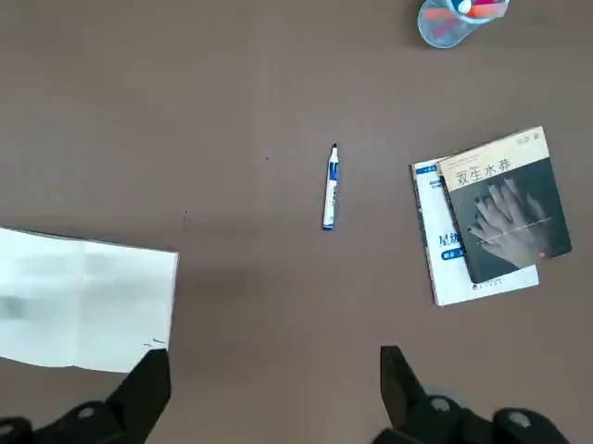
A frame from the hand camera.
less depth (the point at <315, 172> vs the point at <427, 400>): point at <427, 400>
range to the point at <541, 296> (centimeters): 61
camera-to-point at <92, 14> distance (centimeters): 54
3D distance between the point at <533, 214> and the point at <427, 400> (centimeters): 58
